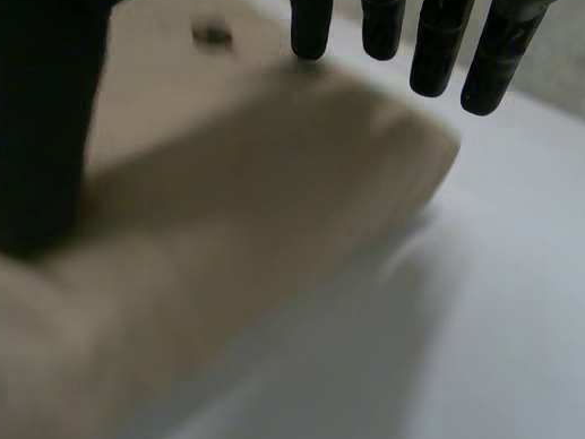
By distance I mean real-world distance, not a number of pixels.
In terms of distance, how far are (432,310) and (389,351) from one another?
0.05 metres

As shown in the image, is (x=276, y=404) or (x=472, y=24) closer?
(x=276, y=404)

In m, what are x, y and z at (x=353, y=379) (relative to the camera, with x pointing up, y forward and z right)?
(-0.097, 0.270, 0.037)

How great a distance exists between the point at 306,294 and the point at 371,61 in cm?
37.1

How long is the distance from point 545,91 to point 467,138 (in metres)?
0.17

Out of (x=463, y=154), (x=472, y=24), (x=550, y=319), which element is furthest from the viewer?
(x=472, y=24)

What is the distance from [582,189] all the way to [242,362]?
38.2 cm

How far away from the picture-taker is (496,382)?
28.2cm

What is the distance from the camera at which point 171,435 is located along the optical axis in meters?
0.23

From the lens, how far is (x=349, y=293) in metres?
0.31

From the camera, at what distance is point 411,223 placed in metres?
0.37

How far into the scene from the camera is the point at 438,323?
307mm

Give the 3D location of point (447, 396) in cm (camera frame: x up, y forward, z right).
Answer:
(-10.8, 27.1, 9.4)

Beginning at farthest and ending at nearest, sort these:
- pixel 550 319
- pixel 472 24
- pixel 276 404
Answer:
1. pixel 472 24
2. pixel 550 319
3. pixel 276 404

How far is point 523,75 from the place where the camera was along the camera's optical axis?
56.1 centimetres

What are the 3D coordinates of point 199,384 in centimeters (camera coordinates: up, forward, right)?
(-9.3, 25.3, -5.3)

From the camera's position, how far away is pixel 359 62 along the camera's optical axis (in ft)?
1.81

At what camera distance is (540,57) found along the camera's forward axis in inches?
21.44

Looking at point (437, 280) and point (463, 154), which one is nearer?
point (437, 280)

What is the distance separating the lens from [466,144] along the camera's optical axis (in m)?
0.47

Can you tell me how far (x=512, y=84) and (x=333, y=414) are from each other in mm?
503

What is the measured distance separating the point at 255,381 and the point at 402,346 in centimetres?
9.9

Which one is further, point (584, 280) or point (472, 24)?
point (472, 24)
